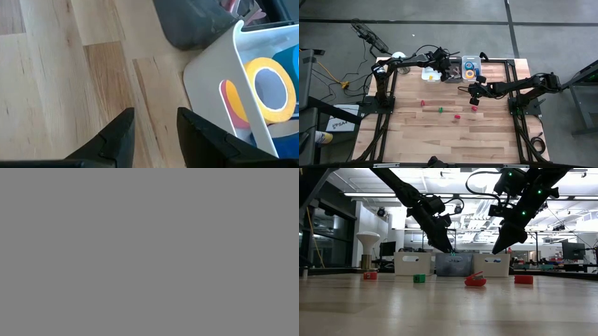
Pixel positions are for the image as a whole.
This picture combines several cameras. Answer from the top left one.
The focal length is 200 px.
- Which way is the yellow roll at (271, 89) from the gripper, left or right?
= right
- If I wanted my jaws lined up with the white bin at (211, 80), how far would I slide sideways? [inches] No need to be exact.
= right 2
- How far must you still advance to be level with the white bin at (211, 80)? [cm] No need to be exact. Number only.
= 7
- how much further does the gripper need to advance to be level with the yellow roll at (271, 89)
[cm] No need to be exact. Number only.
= 8
